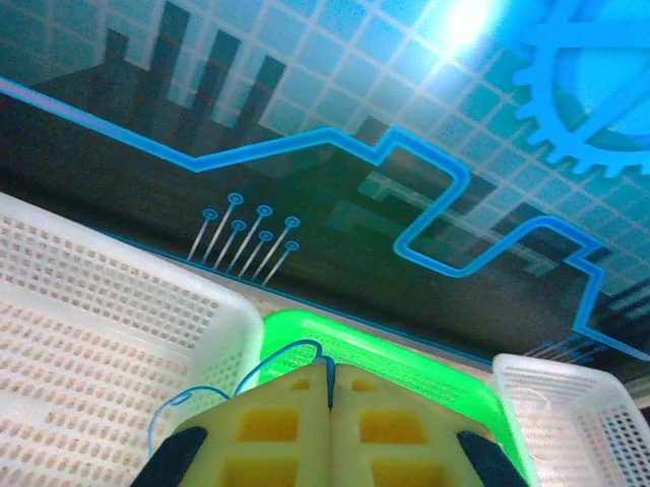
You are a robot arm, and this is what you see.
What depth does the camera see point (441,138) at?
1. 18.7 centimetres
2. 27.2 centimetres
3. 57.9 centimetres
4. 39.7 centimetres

4. 39.7 centimetres

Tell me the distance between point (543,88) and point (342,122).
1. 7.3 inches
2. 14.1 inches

1. 7.3 inches

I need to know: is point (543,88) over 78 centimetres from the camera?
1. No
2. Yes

1. No

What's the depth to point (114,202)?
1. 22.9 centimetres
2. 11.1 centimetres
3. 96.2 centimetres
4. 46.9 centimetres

4. 46.9 centimetres

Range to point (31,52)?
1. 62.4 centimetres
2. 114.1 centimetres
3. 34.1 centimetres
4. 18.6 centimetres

3. 34.1 centimetres

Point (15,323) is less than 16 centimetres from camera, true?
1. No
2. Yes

1. No

